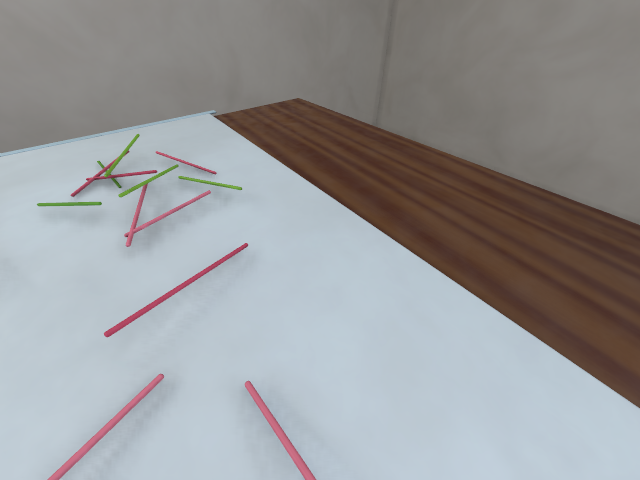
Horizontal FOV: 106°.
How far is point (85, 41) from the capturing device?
1204 millimetres

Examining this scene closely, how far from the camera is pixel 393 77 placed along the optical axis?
2.418 metres

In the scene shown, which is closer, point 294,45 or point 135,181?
point 135,181

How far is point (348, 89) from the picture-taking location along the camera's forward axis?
2.331 metres

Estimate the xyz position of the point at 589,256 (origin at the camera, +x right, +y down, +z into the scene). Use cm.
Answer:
(37.8, 2.3, 34.2)

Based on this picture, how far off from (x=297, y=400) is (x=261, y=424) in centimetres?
3.3

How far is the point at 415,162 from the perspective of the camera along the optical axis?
0.548 m

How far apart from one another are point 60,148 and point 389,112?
8.897ft

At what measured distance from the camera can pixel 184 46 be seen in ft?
4.725

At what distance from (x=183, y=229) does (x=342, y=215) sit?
0.245 metres

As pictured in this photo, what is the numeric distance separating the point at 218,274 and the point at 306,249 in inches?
4.61

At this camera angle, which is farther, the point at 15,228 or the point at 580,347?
the point at 15,228

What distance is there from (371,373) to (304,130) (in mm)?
643

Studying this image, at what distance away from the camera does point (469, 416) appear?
20.0 centimetres

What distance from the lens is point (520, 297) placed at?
295mm

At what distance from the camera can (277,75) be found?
185.7 cm

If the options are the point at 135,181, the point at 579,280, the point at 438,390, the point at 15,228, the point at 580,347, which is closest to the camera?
the point at 438,390

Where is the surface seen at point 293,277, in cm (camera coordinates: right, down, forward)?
(-3.3, 4.7, 30.3)

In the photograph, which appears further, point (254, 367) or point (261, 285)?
point (261, 285)

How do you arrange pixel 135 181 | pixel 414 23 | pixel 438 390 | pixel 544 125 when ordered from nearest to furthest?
pixel 438 390, pixel 135 181, pixel 544 125, pixel 414 23

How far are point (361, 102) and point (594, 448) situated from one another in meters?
2.826

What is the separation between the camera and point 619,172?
5.034 ft

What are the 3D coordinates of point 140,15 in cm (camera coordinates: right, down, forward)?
(-93.4, -116.8, 126.9)
